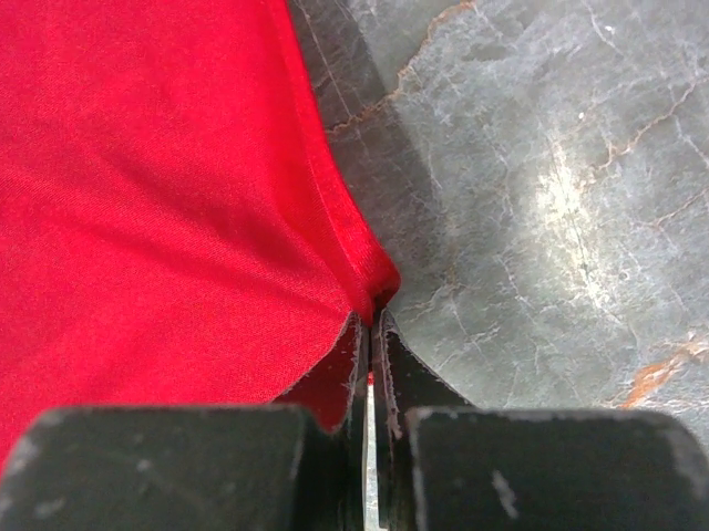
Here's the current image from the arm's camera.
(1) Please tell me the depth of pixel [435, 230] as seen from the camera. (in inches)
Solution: About 5.7 inches
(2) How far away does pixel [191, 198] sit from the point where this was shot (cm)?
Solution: About 15.8 centimetres
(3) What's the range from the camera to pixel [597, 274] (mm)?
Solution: About 135 millimetres
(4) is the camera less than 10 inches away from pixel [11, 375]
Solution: Yep
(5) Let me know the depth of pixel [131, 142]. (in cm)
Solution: About 15.8 centimetres
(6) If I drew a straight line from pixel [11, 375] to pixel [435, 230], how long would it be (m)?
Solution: About 0.184 metres
